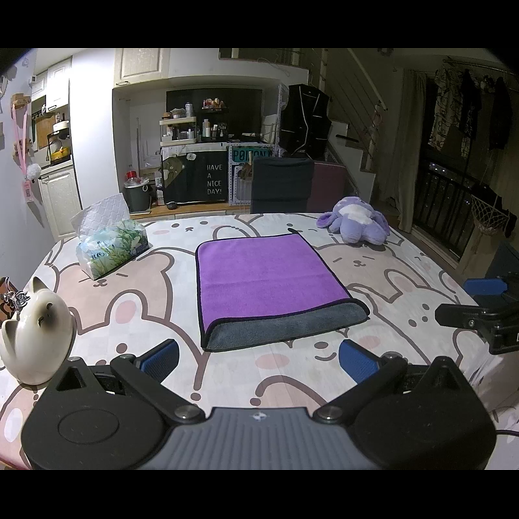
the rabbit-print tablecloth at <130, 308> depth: 41.0 cm
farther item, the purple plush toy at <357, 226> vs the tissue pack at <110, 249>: the purple plush toy
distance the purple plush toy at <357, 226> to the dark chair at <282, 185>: 82.9 cm
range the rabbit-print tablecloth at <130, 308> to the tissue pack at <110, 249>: 16.0 cm
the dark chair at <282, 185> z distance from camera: 132.9 cm
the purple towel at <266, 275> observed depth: 50.8 cm
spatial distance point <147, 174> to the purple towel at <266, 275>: 229.3 cm
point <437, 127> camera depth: 132.9 cm
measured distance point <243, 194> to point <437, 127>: 197.3 cm
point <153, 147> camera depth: 203.9 cm
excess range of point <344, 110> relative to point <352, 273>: 124.1 cm
